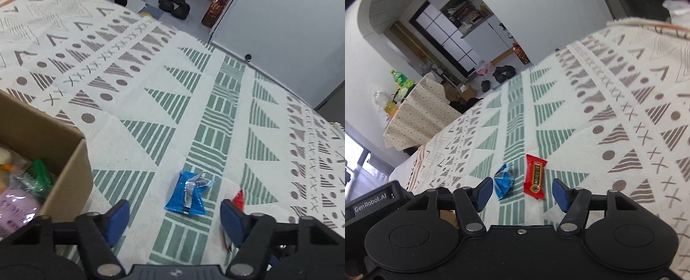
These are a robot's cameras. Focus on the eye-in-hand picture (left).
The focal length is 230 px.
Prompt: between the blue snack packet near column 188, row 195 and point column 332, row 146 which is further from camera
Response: Point column 332, row 146 is the farther one.

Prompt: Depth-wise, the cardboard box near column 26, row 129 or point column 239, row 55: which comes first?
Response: The cardboard box near column 26, row 129 is nearer.

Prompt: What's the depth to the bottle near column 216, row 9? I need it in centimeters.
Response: About 150.1 cm from the camera.

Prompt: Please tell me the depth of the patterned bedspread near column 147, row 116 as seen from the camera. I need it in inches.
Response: 12.0 in.

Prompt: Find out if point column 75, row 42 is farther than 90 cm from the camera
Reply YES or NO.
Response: NO

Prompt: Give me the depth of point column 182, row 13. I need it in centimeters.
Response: Its depth is about 153.6 cm.

